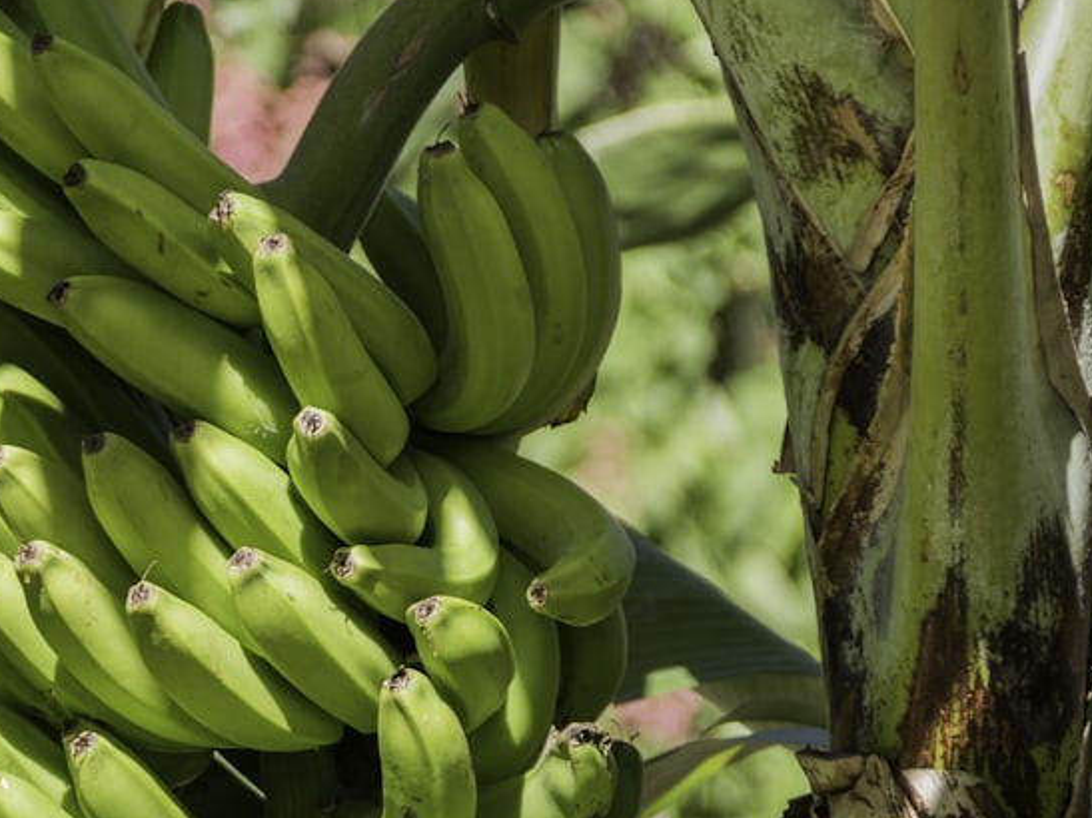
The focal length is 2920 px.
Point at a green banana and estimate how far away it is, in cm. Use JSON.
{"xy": [536, 250], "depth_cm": 147.1}
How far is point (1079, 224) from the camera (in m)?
1.374
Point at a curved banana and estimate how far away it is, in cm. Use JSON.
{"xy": [472, 298], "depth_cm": 144.9}
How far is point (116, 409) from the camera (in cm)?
154.1
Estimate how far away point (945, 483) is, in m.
1.343
